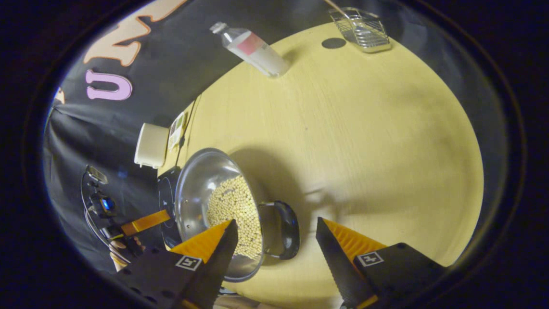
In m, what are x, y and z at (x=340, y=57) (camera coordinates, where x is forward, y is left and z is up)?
(0.217, -0.124, 0.210)

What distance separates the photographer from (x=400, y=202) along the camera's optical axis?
12.9 centimetres

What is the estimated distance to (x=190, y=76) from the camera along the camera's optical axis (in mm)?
416

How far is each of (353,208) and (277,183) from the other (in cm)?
12.3

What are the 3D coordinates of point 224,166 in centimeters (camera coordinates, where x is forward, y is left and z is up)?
(27.3, 9.1, -2.5)

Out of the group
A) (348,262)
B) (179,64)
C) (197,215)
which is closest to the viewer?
(348,262)

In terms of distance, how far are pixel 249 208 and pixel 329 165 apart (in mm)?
156

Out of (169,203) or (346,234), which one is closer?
(346,234)

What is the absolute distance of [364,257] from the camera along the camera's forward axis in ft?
0.19

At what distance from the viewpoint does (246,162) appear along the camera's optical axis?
11.30 inches

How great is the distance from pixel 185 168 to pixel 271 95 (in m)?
0.24

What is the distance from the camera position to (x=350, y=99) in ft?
0.65

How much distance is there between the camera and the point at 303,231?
0.627ft

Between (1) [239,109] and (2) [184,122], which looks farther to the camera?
(2) [184,122]

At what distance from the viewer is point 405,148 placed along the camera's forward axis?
14.0 cm

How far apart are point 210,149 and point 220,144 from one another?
123mm

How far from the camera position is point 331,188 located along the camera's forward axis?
18.7cm

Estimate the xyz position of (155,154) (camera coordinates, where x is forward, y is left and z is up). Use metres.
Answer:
(0.597, 0.592, 0.009)

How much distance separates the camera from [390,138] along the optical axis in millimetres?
154

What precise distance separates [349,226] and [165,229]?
1.986 feet

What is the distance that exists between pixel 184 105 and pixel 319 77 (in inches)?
23.32

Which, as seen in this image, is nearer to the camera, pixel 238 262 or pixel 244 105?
pixel 238 262

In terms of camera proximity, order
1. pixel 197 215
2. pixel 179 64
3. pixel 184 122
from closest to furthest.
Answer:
pixel 197 215 → pixel 179 64 → pixel 184 122
